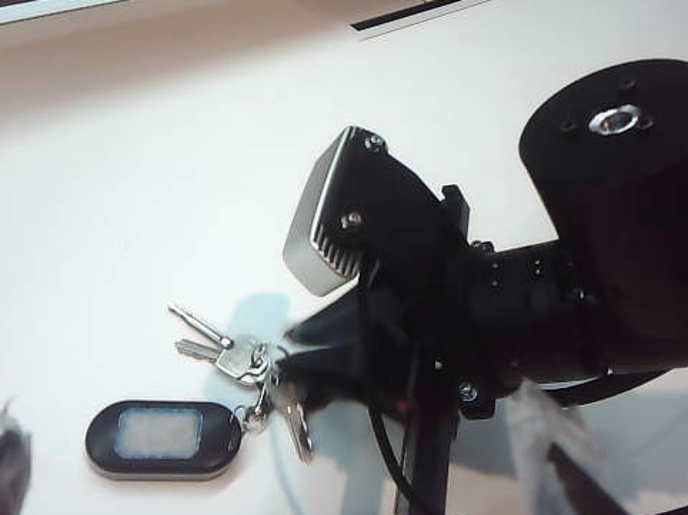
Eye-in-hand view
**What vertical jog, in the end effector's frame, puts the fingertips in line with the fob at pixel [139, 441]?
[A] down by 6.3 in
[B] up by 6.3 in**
[A]

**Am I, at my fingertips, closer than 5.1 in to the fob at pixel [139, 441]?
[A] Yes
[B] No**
[B]

